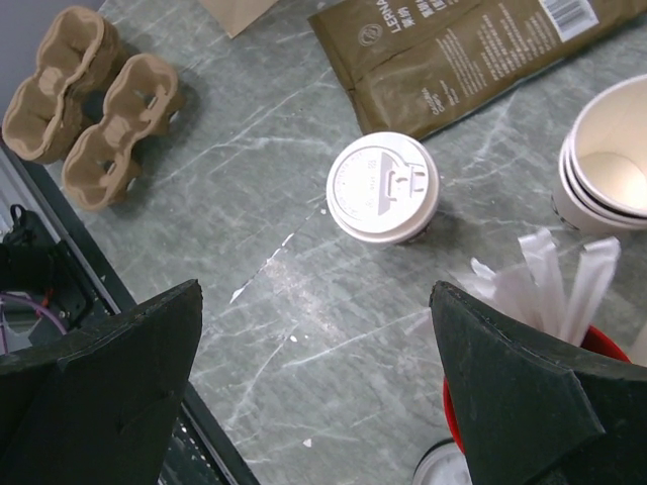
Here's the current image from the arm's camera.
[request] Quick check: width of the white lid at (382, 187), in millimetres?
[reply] Around 85mm
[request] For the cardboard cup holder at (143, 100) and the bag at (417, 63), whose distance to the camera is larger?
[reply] The cardboard cup holder
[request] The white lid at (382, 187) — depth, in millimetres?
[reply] Around 303mm
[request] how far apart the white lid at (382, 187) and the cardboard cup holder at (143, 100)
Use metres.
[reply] Around 0.404m
